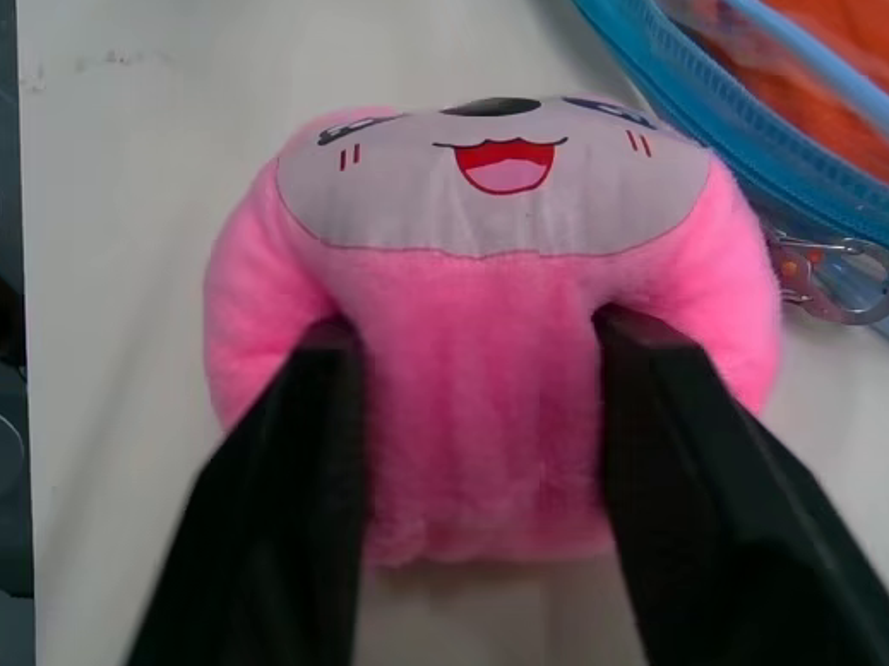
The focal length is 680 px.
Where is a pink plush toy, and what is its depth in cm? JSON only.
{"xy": [470, 231], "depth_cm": 8.1}
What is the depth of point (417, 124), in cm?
9.7
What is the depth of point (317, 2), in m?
0.199
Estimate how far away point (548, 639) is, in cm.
9.3
